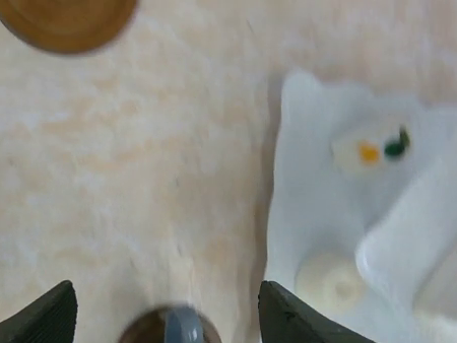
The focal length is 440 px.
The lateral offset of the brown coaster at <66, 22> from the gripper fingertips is 7.1cm left.
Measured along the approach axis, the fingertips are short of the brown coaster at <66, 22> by 23.0cm.
